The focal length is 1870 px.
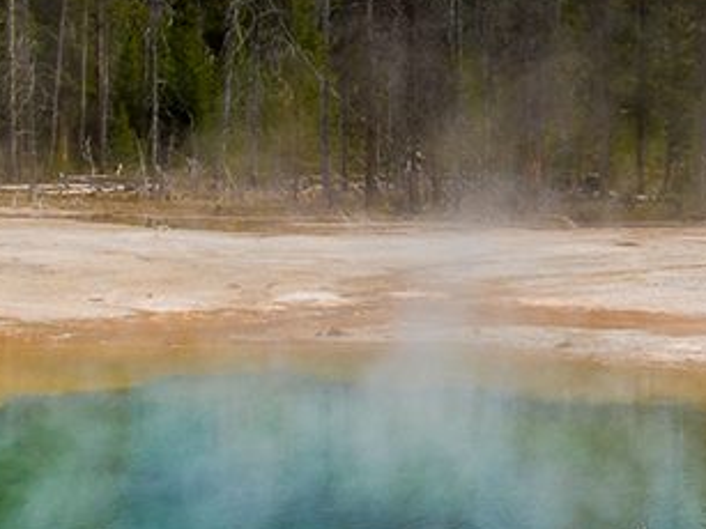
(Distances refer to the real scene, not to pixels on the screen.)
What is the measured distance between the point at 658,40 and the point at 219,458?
37734mm

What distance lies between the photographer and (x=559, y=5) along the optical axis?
159 feet

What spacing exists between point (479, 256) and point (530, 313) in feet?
27.9

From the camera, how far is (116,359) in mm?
18796

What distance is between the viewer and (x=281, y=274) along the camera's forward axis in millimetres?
27030

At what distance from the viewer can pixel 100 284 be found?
25094 mm

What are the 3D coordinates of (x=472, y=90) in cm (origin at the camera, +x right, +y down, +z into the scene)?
(312, -464, 5082)

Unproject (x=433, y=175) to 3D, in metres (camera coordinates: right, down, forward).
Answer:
(1.84, -2.10, 44.91)

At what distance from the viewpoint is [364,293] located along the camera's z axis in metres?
25.2

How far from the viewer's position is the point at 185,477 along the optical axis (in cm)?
1278

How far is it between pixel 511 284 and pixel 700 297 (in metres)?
3.00

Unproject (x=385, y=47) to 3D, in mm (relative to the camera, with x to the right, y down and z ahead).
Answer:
(708, -5208, 45335)

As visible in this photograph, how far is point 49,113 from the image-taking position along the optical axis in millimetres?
58799

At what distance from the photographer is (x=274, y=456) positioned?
1371 centimetres

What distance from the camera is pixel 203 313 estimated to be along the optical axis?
2246 cm

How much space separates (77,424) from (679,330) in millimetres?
8671
